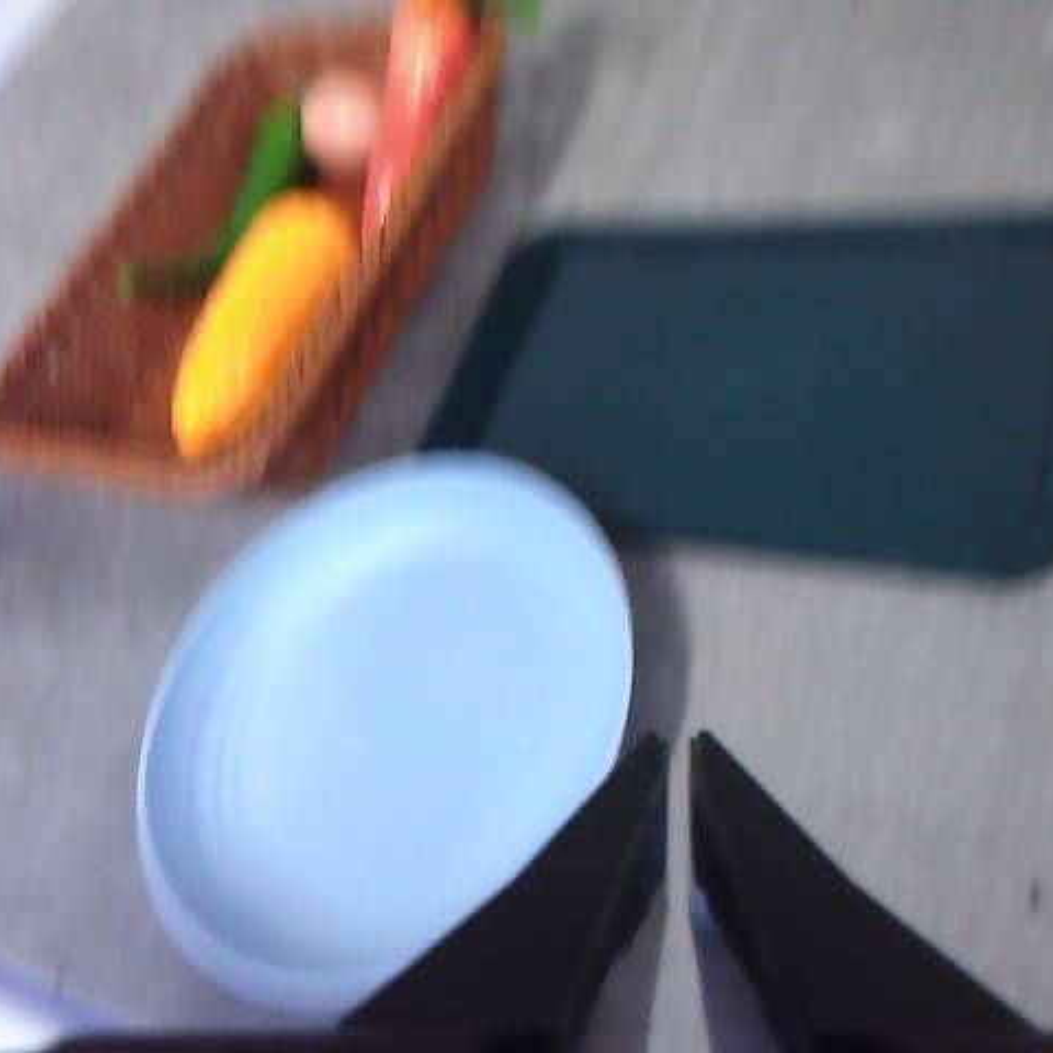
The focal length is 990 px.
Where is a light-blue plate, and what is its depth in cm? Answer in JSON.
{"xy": [382, 714], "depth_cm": 37.8}
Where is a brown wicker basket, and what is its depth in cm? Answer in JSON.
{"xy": [42, 385], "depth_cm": 46.5}
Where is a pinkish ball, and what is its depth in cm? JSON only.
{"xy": [338, 121], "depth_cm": 50.8}
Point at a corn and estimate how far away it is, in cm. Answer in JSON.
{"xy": [257, 323], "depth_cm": 42.3}
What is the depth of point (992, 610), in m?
0.316
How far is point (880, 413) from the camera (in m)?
0.361
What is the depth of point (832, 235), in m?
0.409
